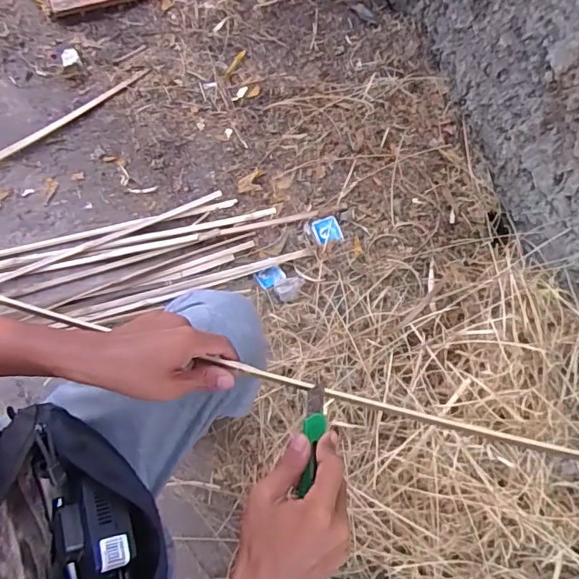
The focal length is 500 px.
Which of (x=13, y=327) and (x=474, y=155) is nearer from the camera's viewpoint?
(x=13, y=327)

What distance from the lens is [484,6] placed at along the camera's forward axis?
1040mm

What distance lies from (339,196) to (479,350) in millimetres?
465

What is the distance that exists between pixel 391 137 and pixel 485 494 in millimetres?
793

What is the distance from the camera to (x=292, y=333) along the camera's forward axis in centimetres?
104.0

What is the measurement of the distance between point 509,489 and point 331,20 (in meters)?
1.125

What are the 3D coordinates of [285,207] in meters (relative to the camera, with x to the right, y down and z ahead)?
(-0.009, -0.190, 1.153)

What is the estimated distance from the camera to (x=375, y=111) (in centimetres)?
119.4

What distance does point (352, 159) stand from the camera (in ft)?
3.864

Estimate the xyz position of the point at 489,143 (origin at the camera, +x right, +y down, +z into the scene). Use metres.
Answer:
(0.463, -0.338, 1.157)

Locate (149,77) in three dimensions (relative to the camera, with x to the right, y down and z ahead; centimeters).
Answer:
(-35.2, -53.5, 125.5)

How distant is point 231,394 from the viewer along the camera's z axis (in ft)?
1.858

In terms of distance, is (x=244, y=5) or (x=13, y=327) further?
(x=244, y=5)

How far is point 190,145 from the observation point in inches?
47.32

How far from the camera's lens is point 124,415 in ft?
1.788

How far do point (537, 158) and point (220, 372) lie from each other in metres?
0.894

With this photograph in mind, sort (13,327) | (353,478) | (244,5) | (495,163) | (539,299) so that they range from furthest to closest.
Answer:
(244,5) > (495,163) > (539,299) > (353,478) > (13,327)

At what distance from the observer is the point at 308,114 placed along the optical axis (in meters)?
1.208

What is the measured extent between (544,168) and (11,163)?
1.183 meters

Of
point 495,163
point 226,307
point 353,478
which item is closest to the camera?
point 226,307

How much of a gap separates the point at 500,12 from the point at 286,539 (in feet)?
3.511

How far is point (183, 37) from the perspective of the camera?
4.259ft

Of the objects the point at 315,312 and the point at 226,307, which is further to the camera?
the point at 315,312
